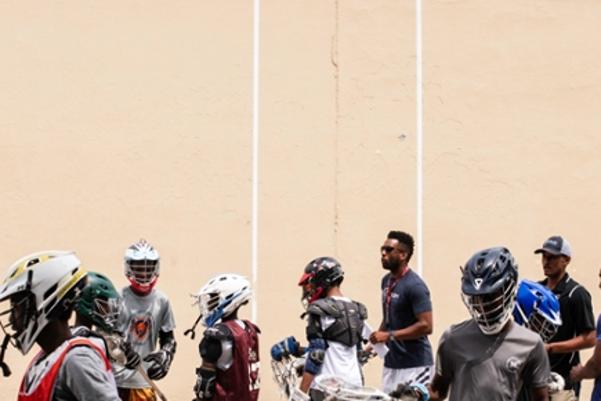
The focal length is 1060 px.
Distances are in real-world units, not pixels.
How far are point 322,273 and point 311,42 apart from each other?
642cm

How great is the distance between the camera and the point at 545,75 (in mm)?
13549

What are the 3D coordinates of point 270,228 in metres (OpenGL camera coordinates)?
(-0.38, -0.36, -13.38)

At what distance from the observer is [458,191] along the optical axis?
13420mm

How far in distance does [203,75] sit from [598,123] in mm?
5094

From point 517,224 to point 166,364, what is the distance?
7050 mm

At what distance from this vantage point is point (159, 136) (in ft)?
44.2

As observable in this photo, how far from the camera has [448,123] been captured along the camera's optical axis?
1349cm

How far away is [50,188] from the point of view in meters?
13.4

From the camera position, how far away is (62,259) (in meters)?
4.10

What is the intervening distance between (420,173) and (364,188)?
75 centimetres

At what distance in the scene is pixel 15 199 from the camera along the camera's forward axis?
13.4 m

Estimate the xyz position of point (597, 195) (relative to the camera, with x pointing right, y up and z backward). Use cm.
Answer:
(380, 6, -1343)

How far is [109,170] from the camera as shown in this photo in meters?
13.4

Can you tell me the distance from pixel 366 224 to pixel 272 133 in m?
1.66

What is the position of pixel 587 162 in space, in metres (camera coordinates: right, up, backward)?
(3.68, 0.49, -13.46)

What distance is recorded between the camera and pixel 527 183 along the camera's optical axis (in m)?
13.4

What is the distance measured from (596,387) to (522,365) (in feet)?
6.23
